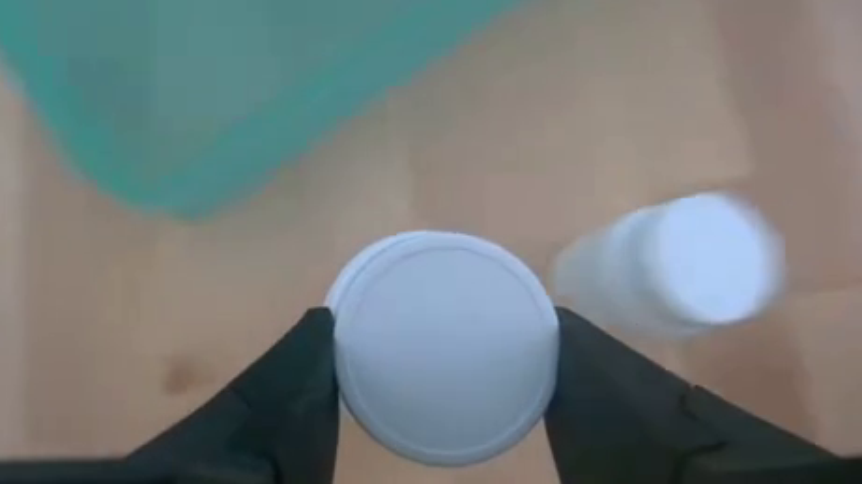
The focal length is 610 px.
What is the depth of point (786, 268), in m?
0.242
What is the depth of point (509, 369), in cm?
9.4
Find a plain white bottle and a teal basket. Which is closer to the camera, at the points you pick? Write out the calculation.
Plain white bottle: pixel (675, 273), depth ≈ 16.1 cm
Teal basket: pixel (202, 28), depth ≈ 23.8 cm
Depths: 16.1 < 23.8
Closer: plain white bottle
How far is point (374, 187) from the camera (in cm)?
23.2
